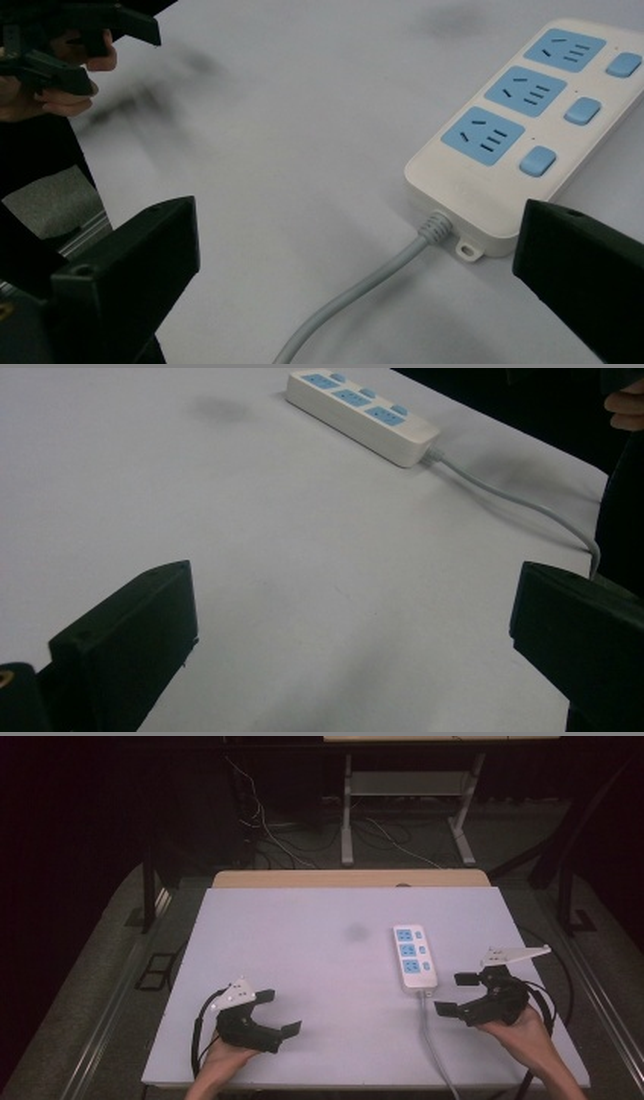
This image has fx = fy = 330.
Q: How far off is the strip at pixel (523, 127) from whoever took this picture?
A: 18.5 centimeters.
Q: Determine the distance from the strip at pixel (523, 127) to the spot at (532, 320).
A: 10.2 centimeters.
Q: Could you check if the spot at (374, 289) is closer to the camera than 13 centimeters? (yes/no)
A: No.
Q: Does the camera see the spot at (185, 156) from a shorter distance than the spot at (560, 35)? (yes/no)
A: No.
Q: Depth of the spot at (228, 97) minus depth of the spot at (554, 214)?
A: 25.6 centimeters.
Q: Could you figure out which of the spot at (532, 320) and the spot at (47, 223) is farther away?
A: The spot at (47, 223).
Q: Measure how far the spot at (228, 97) and the spot at (560, 35) are from each other.
A: 27.8 centimeters.
